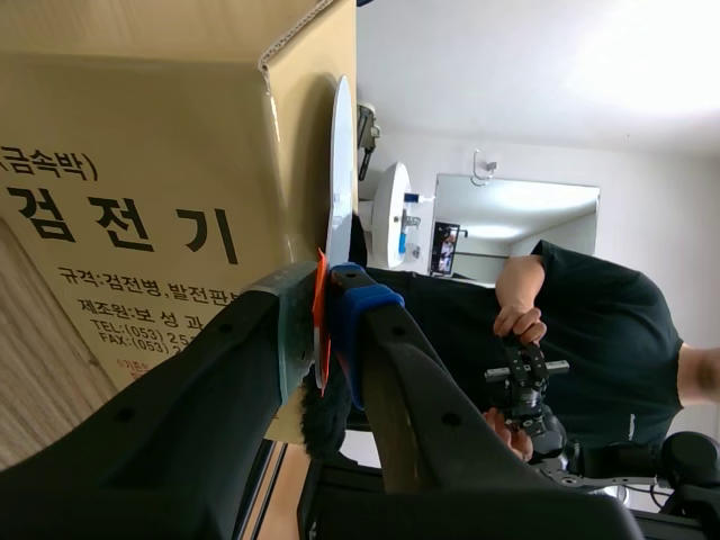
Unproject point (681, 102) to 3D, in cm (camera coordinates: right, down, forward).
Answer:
(127.6, -67.0, 176.3)

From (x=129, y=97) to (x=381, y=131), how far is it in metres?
2.571

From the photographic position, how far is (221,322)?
88mm

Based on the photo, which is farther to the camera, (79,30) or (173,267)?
(173,267)

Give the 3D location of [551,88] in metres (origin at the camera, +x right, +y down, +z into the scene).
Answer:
(0.770, -0.748, 1.818)

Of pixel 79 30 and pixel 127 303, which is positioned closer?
pixel 79 30

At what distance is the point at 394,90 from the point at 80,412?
2.087m

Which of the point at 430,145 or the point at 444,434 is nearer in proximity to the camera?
the point at 444,434

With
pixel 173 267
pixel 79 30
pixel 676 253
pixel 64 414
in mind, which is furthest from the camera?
pixel 676 253

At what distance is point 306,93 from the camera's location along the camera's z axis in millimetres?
126

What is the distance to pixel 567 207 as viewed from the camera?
8.521 ft

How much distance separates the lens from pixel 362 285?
0.363ft

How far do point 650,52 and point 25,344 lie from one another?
74.37 inches

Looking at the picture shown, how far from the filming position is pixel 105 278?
0.507 feet

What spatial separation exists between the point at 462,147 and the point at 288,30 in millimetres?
2522

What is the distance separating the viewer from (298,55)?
11.6 centimetres

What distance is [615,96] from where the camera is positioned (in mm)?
1796

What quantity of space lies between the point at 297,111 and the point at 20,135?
0.077m

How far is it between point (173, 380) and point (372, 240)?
222.5 cm

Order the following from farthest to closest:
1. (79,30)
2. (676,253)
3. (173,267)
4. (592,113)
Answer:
(676,253)
(592,113)
(173,267)
(79,30)

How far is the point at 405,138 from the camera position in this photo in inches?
100.55

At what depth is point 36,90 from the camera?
10.9 centimetres

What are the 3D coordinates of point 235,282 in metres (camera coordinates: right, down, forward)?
(-0.043, 0.005, 0.143)
